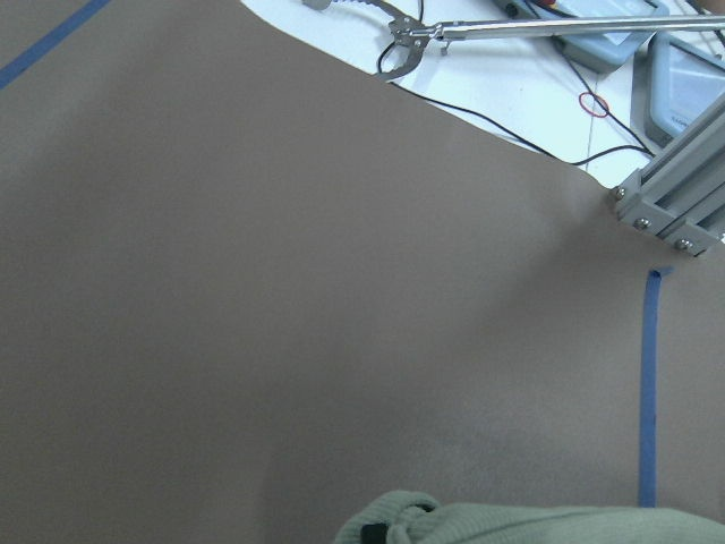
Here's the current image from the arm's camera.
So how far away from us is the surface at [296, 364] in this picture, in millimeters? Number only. 244
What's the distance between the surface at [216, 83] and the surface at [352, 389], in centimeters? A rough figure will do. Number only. 21
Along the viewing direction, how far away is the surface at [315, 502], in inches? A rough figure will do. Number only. 8
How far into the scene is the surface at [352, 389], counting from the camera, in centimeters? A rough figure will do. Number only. 25
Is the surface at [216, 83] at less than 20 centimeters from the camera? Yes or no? no
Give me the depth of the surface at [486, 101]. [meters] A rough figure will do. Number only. 0.57
